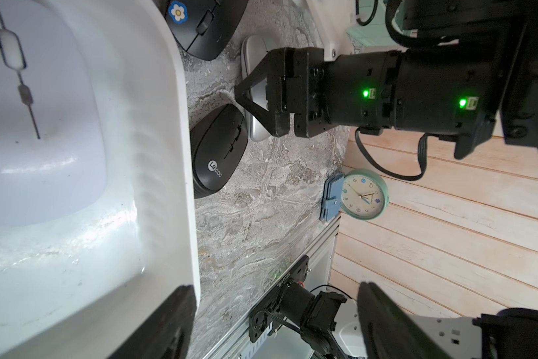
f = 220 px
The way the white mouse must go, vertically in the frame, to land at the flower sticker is up.
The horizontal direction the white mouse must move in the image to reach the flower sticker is right.
